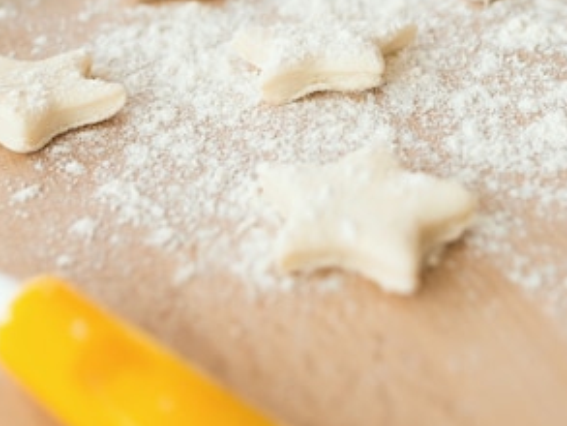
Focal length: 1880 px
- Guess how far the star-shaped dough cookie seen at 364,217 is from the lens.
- 48 centimetres
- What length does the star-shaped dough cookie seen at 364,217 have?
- 5 centimetres
